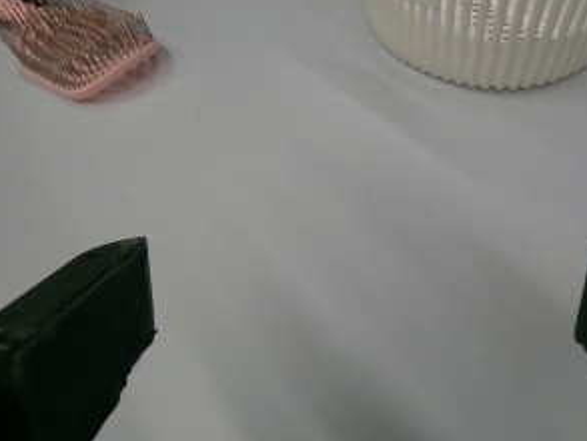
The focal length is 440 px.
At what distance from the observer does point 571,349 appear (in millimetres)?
147

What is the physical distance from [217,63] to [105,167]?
0.337 ft

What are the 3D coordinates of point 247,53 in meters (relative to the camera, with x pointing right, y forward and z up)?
(-0.031, 0.294, 0.113)

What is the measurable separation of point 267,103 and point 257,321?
138 mm

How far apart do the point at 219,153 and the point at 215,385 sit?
124 mm

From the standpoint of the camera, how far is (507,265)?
171 millimetres

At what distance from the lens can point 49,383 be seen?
6.1cm

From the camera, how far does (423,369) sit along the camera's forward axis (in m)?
0.153

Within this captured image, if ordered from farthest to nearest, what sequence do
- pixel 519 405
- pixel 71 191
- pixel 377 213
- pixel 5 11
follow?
pixel 5 11
pixel 71 191
pixel 377 213
pixel 519 405

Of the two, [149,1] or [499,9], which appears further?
[149,1]

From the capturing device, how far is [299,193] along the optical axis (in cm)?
21.3

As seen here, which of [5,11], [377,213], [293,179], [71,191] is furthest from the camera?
[5,11]

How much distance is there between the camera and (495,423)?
0.139m

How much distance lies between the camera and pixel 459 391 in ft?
0.480

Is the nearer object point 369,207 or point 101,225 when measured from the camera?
point 369,207

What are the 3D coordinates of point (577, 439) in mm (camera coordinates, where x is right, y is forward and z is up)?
(90, 132, -69)

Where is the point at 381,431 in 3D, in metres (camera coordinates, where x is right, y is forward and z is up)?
(0.030, 0.144, -0.071)

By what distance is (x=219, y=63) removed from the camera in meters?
0.292

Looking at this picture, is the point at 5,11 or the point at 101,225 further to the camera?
the point at 5,11

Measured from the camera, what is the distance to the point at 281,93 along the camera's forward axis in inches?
10.32

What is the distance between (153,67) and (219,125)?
0.288 ft

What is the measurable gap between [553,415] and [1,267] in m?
0.241

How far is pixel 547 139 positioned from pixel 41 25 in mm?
344
